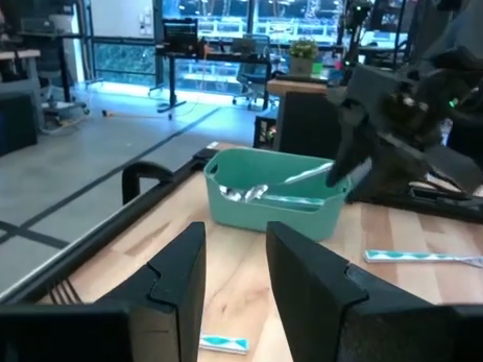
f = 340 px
If this photo were flipped horizontally, which side would the knife seen at <375, 255> be on, right or left?
Answer: left
If a curtain were drawn across the photo starting from the left edge, would the knife seen at <375, 255> be hidden before the centre is?
Answer: no
Someone who gets it wrong says the spoon handle seen at <317, 171> is on which side of the gripper in the camera view, left or right?
Answer: left
